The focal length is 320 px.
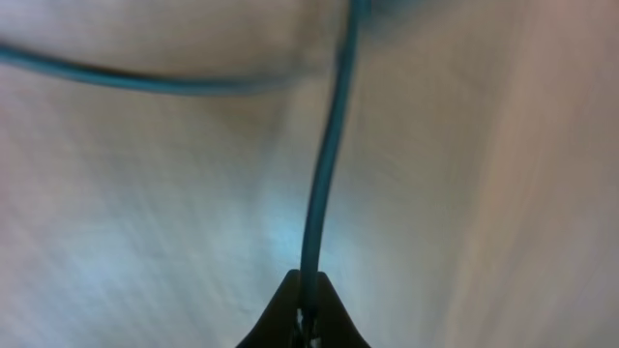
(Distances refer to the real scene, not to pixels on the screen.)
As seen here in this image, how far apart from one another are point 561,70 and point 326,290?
138mm

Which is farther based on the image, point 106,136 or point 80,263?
point 80,263

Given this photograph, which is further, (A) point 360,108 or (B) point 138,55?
(A) point 360,108

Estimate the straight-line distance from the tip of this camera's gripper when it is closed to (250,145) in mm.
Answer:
50

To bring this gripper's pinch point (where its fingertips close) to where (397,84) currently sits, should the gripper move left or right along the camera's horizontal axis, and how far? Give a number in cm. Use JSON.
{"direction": "right", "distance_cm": 3.2}

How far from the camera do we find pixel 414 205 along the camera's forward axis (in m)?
0.153

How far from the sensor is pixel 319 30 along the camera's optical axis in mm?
93

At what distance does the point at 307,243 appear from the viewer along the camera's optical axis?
144 millimetres

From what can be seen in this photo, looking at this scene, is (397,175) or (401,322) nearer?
(397,175)

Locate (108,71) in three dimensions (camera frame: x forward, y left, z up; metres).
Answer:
(0.083, 0.053, 0.028)

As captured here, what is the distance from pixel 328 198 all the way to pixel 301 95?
4.8cm

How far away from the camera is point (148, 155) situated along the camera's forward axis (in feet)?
0.325

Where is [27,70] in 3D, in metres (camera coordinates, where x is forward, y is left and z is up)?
(0.077, 0.070, 0.026)

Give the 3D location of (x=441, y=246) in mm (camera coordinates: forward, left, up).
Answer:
(182, -77, -42)

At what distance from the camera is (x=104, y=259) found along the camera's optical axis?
116 mm

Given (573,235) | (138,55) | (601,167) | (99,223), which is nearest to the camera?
(138,55)

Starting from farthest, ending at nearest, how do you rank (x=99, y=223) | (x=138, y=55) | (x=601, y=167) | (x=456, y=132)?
(x=601, y=167), (x=456, y=132), (x=99, y=223), (x=138, y=55)

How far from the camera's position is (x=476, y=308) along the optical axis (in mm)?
252

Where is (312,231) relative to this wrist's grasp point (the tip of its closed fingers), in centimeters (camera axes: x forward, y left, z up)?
(4.6, -0.2, 0.8)

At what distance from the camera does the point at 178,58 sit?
0.086 m

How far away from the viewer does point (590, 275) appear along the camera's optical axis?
0.292 metres

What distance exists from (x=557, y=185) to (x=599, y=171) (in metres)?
0.031

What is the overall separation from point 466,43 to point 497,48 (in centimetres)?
1.5

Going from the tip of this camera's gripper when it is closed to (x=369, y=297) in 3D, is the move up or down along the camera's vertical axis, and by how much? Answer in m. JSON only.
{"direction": "down", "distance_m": 0.040}

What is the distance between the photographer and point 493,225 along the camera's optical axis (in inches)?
7.35

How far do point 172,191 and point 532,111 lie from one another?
15.6 cm

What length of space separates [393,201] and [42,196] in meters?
0.132
